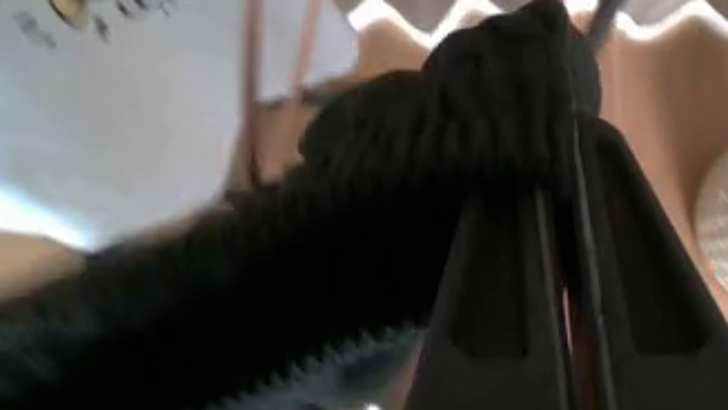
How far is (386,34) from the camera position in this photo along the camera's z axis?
1300 mm

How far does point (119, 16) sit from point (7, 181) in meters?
0.160

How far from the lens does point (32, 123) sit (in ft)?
1.961

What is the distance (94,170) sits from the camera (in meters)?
0.692

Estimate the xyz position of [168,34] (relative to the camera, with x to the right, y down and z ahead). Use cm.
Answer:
(-17.8, -16.0, 71.2)

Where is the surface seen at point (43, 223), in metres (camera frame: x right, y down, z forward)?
(-0.256, 0.014, 0.650)

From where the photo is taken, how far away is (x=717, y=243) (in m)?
1.021

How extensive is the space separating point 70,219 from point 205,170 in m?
0.263

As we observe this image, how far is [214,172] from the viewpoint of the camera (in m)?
0.960

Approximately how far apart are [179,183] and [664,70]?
33.53 inches

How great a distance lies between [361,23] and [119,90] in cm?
69.6

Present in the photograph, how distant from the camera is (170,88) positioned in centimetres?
77.3

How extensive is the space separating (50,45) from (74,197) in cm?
15.4

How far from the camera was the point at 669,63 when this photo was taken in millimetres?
1230

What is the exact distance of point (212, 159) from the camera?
37.02 inches

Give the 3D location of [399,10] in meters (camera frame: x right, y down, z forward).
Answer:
(0.060, -0.322, 1.193)

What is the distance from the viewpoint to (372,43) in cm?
130.1

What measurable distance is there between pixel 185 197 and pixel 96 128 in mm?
241
